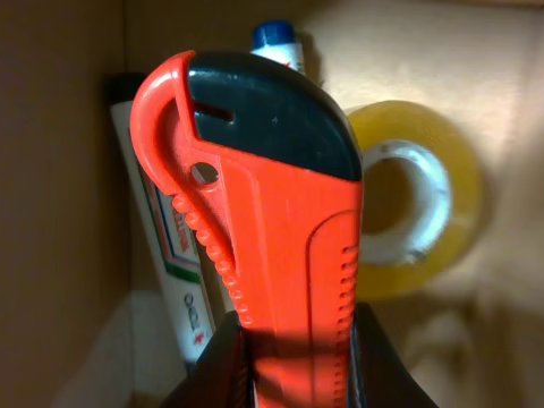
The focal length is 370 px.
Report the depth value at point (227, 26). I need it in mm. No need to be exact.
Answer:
117
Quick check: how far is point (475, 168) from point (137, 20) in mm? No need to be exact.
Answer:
120
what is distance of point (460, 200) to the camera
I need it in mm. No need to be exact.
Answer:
117
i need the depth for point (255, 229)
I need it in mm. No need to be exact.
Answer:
63
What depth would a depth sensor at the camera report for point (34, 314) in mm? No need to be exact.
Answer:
106
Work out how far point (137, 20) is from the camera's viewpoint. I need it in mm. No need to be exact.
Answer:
122
